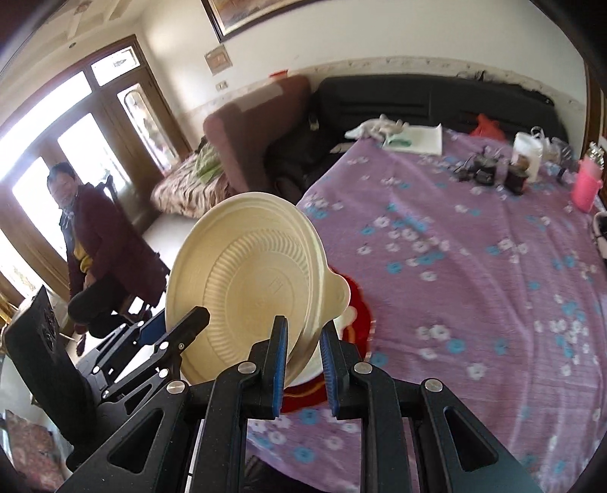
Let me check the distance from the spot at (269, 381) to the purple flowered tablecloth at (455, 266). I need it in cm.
33.4 centimetres
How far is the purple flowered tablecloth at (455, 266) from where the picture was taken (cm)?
29.7 centimetres
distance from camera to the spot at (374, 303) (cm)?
30.4 centimetres
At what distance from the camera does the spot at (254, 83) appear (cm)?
172.1 centimetres
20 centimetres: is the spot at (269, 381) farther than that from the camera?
no
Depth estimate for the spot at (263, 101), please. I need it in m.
1.209 metres
